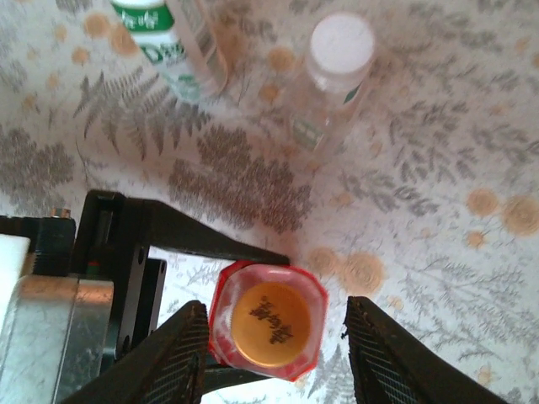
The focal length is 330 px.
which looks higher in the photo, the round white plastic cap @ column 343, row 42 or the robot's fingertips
the round white plastic cap @ column 343, row 42
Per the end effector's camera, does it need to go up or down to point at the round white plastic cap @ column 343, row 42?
up
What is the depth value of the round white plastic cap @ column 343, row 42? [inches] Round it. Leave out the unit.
7
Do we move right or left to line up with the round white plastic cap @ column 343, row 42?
right
